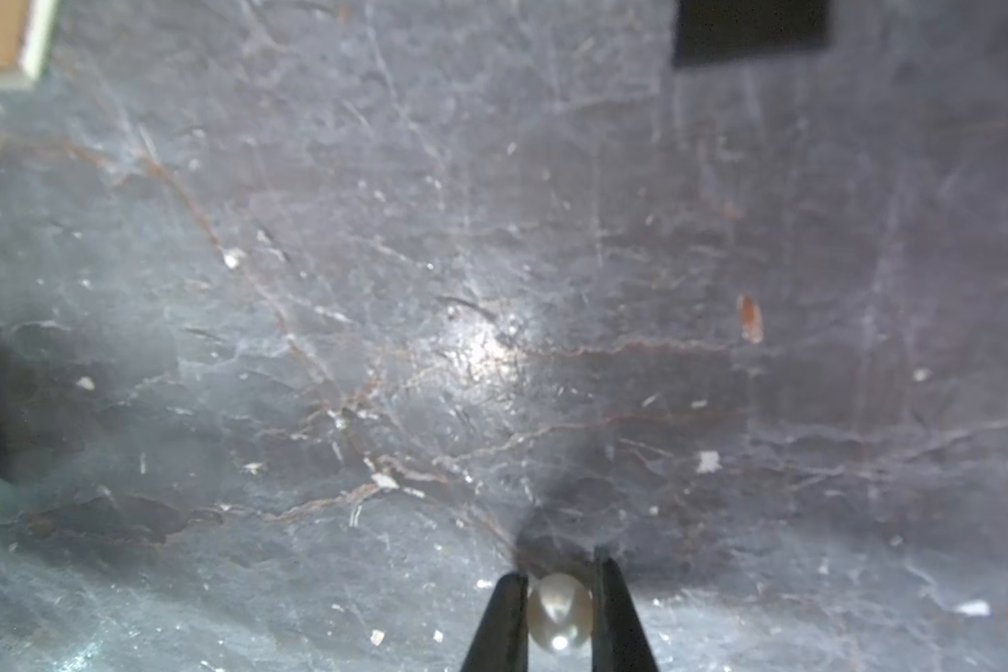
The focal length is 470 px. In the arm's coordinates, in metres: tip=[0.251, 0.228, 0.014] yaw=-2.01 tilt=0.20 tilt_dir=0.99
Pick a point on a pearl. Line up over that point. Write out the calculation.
Pearl: pixel (559, 608)
Where the gripper would land: (554, 612)
Gap right in the picture ≈ 0.001 m
Gap up in the picture ≈ 0.003 m
Picture right, in the arm's axes = (cos(yaw), sin(yaw)) = (cos(-2.01), sin(-2.01)) = (-0.425, -0.905)
Picture up, in the arm's axes = (-sin(yaw), cos(yaw)) = (0.905, -0.425)
Move = gap right · picture right + gap up · picture up = 0.001 · (-0.425, -0.905) + 0.003 · (0.905, -0.425) = (0.002, -0.002) m
New position = tip + move = (0.251, 0.228) + (0.002, -0.002) = (0.253, 0.226) m
Length of the move = √(0.002² + (-0.002)²) = 0.003 m
Lined up to begin with (within 0.02 m)? 0.003 < 0.02, so yes
